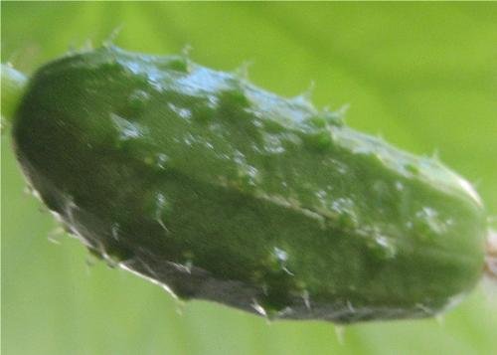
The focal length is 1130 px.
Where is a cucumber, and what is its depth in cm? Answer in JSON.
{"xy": [244, 193], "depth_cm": 17.5}
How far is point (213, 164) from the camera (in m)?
0.17
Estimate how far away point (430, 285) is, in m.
0.19
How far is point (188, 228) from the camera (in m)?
0.17
